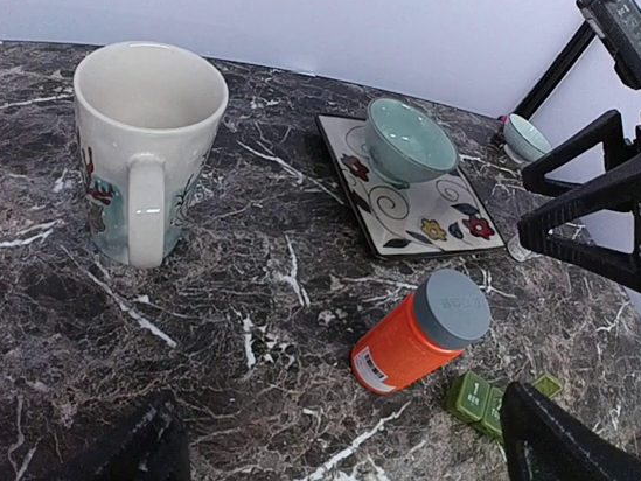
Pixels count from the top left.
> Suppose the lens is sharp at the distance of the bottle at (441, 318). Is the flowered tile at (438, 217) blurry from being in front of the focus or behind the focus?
Behind the focus
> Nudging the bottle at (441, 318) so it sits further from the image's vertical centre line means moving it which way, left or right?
Right
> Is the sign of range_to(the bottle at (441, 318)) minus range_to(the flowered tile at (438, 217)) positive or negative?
Negative
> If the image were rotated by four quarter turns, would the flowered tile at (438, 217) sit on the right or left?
Right
